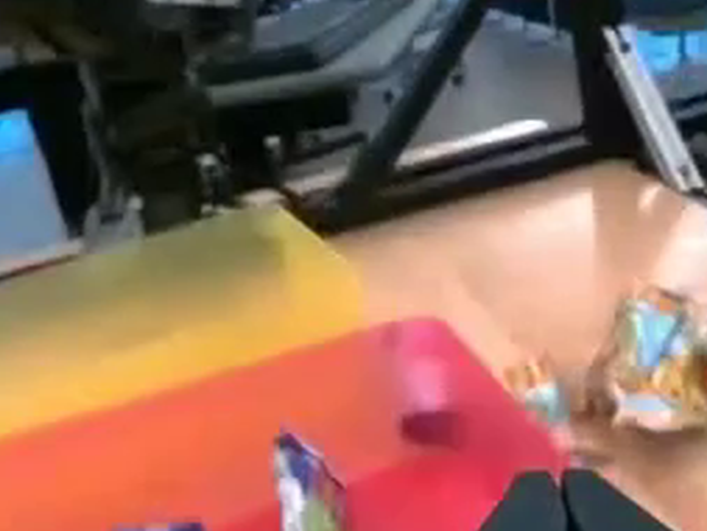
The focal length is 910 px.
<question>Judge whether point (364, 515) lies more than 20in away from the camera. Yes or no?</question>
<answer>No</answer>
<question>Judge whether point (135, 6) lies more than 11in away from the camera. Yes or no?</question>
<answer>Yes</answer>
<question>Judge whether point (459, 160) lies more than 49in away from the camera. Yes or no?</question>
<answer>No</answer>
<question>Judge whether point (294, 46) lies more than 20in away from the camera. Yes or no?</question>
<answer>Yes</answer>
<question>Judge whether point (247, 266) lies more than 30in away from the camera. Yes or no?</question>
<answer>No</answer>
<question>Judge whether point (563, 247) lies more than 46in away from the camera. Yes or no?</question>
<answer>No</answer>
